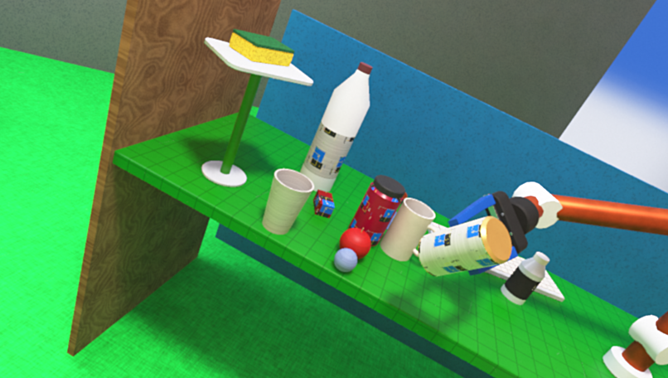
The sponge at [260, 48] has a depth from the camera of 724mm.
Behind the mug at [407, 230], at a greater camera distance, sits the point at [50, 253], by 442mm.
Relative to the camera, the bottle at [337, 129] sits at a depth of 910mm.
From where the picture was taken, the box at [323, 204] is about 873mm away.
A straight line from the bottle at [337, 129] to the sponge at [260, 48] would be 260mm long.
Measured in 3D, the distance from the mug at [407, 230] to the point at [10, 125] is 1799mm.
